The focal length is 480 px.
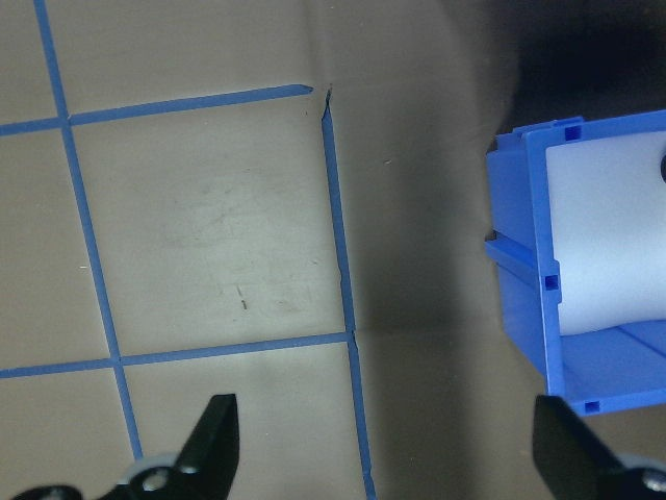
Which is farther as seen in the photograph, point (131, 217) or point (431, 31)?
point (131, 217)

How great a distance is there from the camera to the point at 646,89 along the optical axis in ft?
1.40

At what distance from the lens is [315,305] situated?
47.4 cm

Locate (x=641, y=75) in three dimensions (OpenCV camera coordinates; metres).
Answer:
(0.269, -0.155, 0.424)

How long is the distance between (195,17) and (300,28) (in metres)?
0.09

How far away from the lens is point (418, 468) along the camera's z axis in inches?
19.87

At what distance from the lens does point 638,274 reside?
0.44 m

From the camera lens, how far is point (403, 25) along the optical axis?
16.61 inches

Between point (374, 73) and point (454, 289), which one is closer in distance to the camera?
point (374, 73)

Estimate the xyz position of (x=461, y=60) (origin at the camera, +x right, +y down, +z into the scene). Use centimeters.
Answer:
(11.0, -16.8, 42.6)

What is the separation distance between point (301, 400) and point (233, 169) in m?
0.24

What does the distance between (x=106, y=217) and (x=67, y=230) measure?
0.139 ft

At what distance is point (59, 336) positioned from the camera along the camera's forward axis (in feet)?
1.60

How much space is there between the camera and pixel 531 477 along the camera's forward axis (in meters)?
0.50

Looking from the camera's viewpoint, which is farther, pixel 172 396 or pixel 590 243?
pixel 172 396

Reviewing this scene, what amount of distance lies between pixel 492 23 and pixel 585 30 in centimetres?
8.1

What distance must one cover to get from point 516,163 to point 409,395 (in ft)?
0.84

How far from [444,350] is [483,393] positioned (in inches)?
2.40

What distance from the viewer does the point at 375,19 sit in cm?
42.2

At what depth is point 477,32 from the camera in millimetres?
421

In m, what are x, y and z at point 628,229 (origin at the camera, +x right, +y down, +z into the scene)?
(0.260, -0.019, 0.431)
